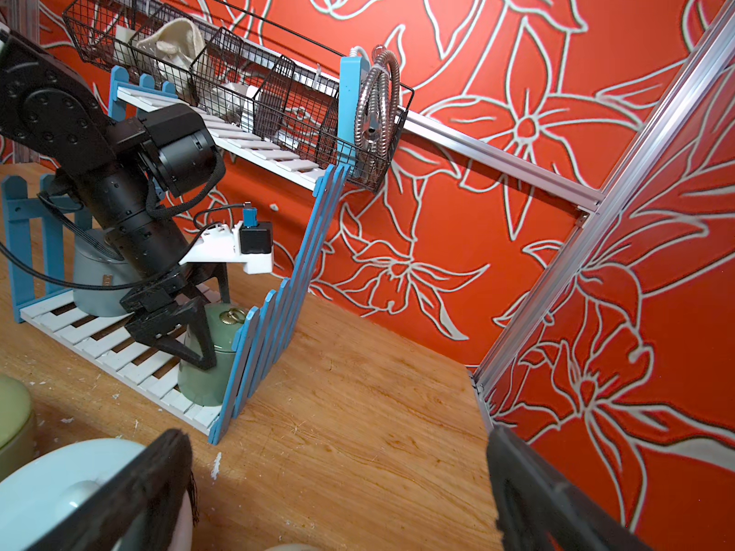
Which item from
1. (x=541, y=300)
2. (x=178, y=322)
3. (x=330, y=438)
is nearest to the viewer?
(x=178, y=322)

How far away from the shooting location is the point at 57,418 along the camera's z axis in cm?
28.1

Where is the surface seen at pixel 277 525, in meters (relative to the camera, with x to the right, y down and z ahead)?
(-0.090, 0.230, 0.301)

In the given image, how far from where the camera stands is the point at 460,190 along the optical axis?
0.623 metres

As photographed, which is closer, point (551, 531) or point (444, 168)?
point (551, 531)

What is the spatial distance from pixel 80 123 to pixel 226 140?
140 mm

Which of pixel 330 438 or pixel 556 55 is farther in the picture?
pixel 556 55

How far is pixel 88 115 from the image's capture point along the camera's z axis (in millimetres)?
227

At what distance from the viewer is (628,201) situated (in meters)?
0.566

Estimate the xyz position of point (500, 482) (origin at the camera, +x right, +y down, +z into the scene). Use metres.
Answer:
(0.038, 0.055, 0.094)

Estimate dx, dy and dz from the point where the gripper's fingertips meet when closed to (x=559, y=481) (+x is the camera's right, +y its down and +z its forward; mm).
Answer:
(53, -5, -20)

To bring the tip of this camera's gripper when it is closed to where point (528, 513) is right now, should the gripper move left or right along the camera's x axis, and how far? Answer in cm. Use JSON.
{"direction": "right", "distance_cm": 5.0}

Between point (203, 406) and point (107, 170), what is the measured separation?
255mm

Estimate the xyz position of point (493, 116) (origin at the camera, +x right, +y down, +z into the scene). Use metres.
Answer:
(0.222, -0.267, 0.575)

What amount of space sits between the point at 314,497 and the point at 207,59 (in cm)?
64.1

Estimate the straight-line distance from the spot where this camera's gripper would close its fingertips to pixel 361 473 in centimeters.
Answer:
34.5

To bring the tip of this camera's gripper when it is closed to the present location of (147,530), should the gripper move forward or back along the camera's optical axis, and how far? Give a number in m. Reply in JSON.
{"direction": "back", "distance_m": 0.020}

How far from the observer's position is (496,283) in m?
0.680

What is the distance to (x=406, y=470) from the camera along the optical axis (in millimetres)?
424

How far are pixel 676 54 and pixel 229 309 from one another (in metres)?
0.750

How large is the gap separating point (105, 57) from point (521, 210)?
2.591 ft

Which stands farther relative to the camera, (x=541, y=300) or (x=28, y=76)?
(x=541, y=300)

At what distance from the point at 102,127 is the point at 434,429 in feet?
1.814

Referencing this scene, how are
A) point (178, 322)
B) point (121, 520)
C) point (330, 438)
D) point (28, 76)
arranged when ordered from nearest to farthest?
point (121, 520) < point (28, 76) < point (178, 322) < point (330, 438)

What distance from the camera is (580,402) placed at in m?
0.504

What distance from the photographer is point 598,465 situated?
0.441 m

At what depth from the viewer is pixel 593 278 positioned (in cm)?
57.3
